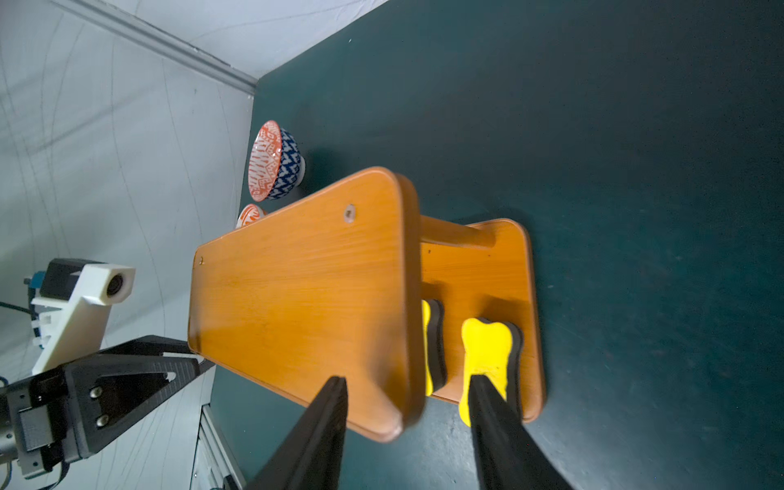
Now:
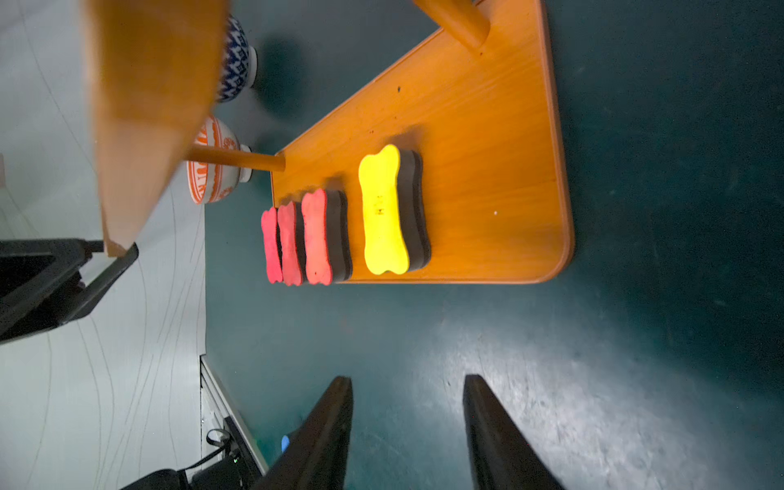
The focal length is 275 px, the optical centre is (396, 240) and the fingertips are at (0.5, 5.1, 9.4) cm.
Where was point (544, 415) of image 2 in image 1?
out of view
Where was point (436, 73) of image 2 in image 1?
[458, 253]
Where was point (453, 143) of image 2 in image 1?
[467, 305]
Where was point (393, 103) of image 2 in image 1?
[424, 259]
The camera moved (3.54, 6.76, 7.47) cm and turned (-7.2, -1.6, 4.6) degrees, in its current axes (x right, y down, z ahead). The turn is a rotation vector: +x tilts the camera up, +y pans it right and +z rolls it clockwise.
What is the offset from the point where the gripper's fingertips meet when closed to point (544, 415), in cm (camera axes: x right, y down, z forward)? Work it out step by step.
Match in image 1: out of view, so can't triangulate
Depth by eye ~ 13.4 cm
Right of the camera ~ 7.2 cm
Down from the camera ~ 8.0 cm
From the fingertips = (right, down, depth) - fingertips = (7.2, 8.0, 13.4) - (0.5, 5.1, 9.4) = (6.7, 2.9, 4.0) cm
Between the fingers? no
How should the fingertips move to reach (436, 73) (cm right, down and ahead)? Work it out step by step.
Match in image 1: (458, 253)
Lens distortion: small, but non-square pixels can throw off triangulation
Depth by eye ~ 16.3 cm
Right of the camera ~ 2.4 cm
Down from the camera ~ -9.2 cm
From the fingertips = (right, down, depth) - fingertips = (2.4, -9.2, 16.3) - (0.5, 5.1, 9.4) = (1.9, -14.3, 6.9) cm
Between the fingers? no
